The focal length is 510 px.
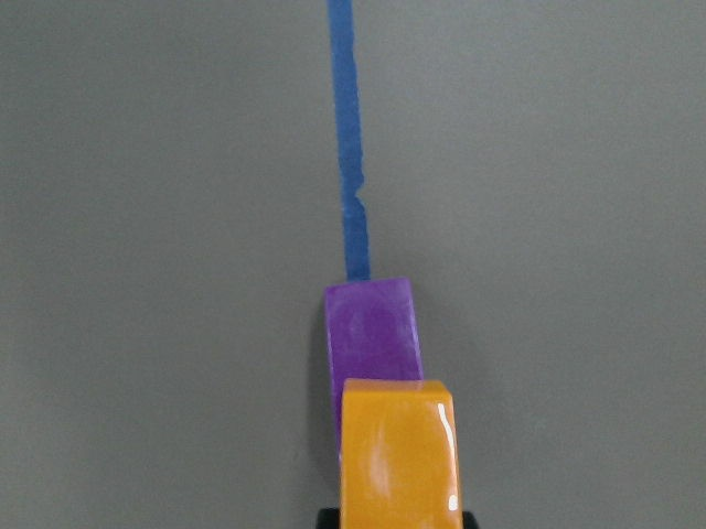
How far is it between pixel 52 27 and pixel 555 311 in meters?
0.23

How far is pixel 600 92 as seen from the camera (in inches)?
8.08

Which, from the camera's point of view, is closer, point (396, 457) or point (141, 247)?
point (396, 457)

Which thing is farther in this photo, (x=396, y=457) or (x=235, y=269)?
(x=235, y=269)

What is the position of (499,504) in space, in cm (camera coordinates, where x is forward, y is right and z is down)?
(19.9, 5.7, 9.4)

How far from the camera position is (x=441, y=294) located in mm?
202

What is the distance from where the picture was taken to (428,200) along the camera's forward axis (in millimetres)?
203

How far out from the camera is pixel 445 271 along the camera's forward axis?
20.2cm

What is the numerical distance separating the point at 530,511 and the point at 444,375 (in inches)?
2.48

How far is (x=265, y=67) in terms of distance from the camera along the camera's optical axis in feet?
0.67

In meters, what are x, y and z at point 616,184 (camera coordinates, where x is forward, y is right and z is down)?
(0.204, 0.105, -0.031)

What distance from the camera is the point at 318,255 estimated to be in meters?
0.20

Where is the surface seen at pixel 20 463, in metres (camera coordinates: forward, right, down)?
(0.197, -0.130, 0.078)

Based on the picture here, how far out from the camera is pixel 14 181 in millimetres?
200

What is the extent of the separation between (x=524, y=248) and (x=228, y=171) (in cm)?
12.1

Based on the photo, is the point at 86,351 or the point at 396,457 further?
the point at 86,351

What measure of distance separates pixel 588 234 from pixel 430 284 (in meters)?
0.07

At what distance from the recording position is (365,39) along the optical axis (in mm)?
204

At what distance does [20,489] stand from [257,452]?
0.09 metres

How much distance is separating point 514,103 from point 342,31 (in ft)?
0.24

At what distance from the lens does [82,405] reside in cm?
19.8
